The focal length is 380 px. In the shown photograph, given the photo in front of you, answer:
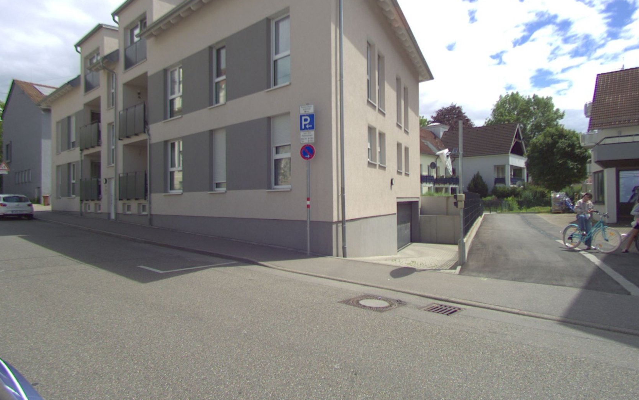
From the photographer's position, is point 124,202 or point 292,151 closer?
point 292,151

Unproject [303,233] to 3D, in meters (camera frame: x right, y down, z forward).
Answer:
(-0.44, 0.88, 10.35)

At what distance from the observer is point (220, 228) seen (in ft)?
42.7

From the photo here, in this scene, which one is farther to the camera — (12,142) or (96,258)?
(12,142)

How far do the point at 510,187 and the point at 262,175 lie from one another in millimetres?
45850

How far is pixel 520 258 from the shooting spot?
26.9 feet

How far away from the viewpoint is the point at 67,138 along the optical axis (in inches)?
962

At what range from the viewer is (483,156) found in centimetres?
5101

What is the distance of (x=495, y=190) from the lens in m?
48.4

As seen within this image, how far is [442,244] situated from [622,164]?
28.9 ft

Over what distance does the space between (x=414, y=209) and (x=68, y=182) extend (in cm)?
2155

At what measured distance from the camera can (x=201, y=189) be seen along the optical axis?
13.8m

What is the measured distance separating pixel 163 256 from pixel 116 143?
1116cm

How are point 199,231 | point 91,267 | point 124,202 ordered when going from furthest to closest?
point 124,202
point 199,231
point 91,267

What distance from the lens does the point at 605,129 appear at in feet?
111

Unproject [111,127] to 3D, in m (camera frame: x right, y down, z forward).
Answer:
(-10.88, -3.67, 20.07)

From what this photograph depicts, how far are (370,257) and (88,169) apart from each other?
61.0 feet

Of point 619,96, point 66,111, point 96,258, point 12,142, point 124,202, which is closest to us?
point 96,258

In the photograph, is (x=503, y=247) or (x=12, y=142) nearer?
(x=503, y=247)

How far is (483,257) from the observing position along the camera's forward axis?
28.4 feet

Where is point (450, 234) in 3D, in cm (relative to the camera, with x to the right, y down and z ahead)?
(689, 178, 2028)

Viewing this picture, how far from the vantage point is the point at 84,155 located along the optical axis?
73.2ft

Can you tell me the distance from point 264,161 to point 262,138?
0.70 meters
